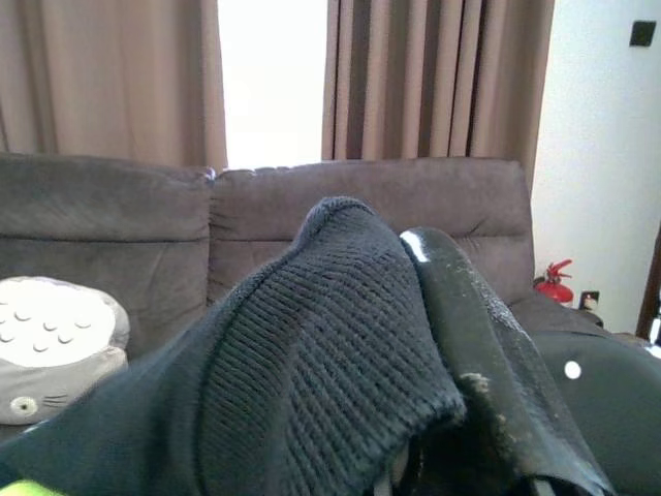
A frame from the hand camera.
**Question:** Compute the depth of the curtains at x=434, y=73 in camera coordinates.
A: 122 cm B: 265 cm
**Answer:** A

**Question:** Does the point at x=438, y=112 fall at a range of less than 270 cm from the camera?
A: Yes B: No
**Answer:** A

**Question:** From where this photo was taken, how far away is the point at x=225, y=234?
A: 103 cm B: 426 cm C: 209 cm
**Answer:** A

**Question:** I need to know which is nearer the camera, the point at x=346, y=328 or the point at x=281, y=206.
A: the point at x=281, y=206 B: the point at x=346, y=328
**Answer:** B

